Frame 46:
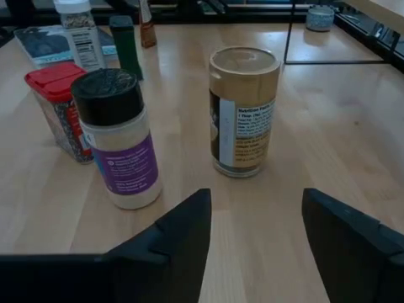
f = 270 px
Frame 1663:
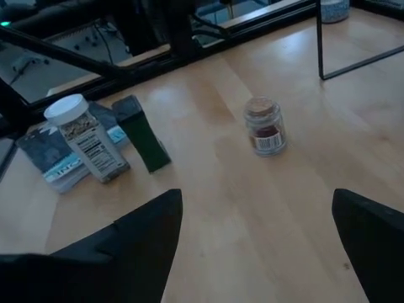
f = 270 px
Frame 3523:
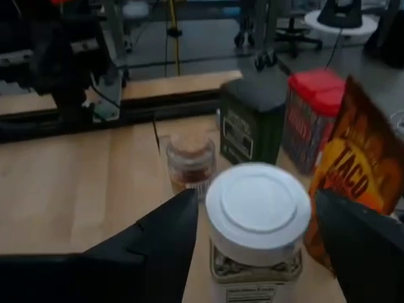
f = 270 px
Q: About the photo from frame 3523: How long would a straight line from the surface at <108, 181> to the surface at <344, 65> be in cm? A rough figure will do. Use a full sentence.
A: From the surface at <108, 181> to the surface at <344, 65> it is 264 cm.
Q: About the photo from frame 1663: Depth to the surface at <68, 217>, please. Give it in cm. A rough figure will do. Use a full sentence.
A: In camera coordinates, the surface at <68, 217> has a depth of 35 cm.
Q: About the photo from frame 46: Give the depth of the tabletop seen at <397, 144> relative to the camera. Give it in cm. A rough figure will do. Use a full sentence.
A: The range from the camera to the tabletop seen at <397, 144> is 30 cm.
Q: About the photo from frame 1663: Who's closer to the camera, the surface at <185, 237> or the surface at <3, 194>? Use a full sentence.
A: Comparing the surface at <185, 237> and the surface at <3, 194>, the smaller distance from the camera belongs to the surface at <185, 237>.
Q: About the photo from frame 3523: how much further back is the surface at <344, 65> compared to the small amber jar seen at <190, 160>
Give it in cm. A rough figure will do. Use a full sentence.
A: The depth of the surface at <344, 65> minus the depth of the small amber jar seen at <190, 160> comes out to 224 cm.
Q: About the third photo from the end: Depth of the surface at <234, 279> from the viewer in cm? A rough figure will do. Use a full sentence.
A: The depth of the surface at <234, 279> is 20 cm.
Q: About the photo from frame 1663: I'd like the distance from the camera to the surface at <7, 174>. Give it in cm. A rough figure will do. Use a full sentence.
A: The range from the camera to the surface at <7, 174> is 48 cm.
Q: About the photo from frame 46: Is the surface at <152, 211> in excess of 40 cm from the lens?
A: no
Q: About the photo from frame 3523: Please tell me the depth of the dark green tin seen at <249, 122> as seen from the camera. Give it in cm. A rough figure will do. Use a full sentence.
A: Measured from the camera, the dark green tin seen at <249, 122> is 22 cm away.
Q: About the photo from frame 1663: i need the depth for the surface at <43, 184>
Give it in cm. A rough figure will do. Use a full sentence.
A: The depth of the surface at <43, 184> is 42 cm.
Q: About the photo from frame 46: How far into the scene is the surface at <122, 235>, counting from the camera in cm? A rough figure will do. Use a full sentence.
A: The camera is separated from the surface at <122, 235> by 23 cm.
